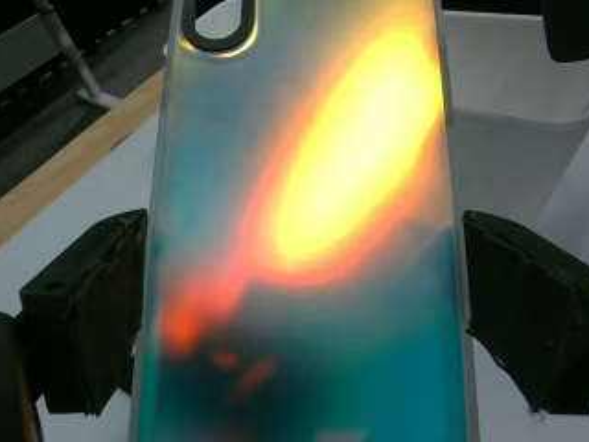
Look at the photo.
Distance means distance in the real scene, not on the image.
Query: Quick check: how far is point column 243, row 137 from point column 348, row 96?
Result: 2.6 cm.
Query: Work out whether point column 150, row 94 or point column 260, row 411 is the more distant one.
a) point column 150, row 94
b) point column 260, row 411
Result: a) point column 150, row 94
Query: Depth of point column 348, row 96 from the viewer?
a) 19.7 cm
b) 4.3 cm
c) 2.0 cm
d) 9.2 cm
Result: d) 9.2 cm
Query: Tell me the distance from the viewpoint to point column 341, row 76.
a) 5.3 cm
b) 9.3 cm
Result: b) 9.3 cm
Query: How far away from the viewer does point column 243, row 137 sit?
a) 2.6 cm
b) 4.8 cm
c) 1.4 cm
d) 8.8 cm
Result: d) 8.8 cm
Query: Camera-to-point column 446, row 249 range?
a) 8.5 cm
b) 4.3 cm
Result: a) 8.5 cm
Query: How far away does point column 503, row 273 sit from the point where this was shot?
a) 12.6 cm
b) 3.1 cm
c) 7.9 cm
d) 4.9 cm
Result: c) 7.9 cm
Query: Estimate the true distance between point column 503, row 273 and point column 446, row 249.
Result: 1.1 cm.
